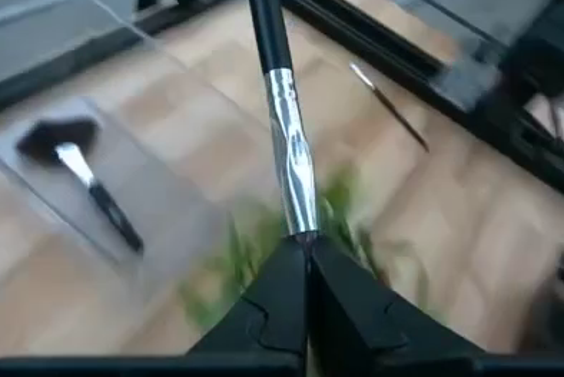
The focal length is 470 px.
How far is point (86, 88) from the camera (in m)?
0.458
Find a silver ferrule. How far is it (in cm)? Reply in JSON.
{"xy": [288, 134], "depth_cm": 11.0}
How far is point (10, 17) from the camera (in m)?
0.358
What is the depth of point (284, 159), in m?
0.109
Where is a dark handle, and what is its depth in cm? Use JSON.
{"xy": [100, 194], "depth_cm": 37.7}
